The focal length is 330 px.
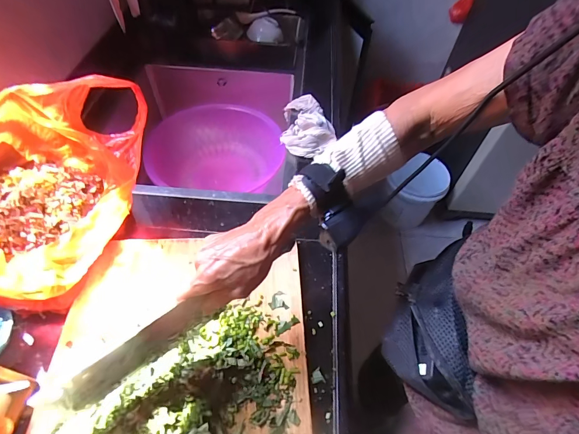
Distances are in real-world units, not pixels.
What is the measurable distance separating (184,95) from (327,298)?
76.7cm

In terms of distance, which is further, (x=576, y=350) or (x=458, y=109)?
(x=458, y=109)

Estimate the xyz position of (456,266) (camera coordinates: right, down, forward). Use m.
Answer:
(0.182, 0.054, 0.366)

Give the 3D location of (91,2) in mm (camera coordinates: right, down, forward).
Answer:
(-474, -513, 800)

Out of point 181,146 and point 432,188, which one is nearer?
point 181,146

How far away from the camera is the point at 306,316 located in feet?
1.629

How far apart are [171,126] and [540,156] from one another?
34.64 inches

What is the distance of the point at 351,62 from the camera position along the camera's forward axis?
127.6 cm

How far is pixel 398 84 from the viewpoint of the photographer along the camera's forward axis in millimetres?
1642

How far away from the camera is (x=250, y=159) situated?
975mm

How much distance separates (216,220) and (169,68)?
54.3cm

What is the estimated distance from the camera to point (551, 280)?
239 mm

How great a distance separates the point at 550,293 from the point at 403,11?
5.121 ft

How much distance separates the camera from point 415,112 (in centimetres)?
34.8

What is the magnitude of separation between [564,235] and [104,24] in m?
1.065

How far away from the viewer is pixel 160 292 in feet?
1.640

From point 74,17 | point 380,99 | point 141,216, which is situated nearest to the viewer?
point 141,216

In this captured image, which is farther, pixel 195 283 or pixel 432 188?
pixel 432 188

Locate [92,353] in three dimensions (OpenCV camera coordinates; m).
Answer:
(-0.257, 0.178, 0.437)

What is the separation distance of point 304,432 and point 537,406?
9.80 inches

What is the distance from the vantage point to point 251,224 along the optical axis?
1.171 feet

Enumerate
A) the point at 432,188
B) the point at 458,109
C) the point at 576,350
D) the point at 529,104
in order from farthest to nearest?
the point at 432,188
the point at 458,109
the point at 529,104
the point at 576,350

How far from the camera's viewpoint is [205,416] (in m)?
0.366
